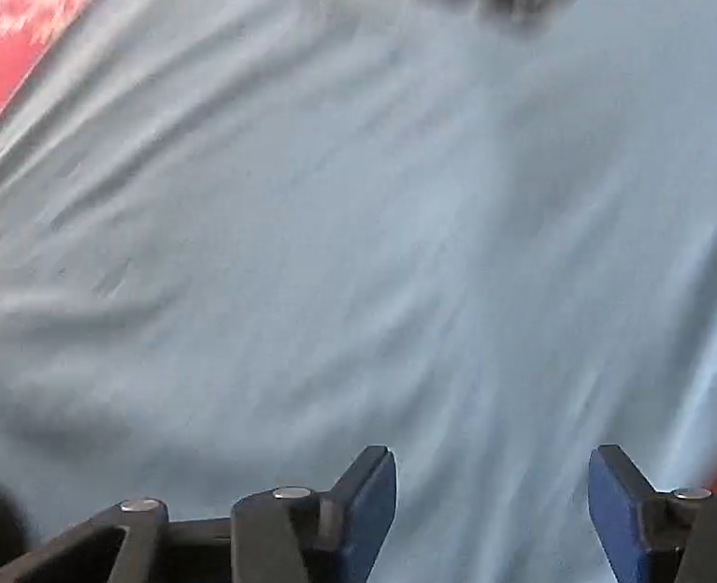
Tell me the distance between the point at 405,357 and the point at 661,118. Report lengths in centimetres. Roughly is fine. 13
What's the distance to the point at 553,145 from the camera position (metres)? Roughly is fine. 0.26
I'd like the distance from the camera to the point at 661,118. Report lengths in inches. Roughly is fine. 10
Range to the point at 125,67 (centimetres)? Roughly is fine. 41
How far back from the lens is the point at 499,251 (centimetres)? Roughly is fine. 25
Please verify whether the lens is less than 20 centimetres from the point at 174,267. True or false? false
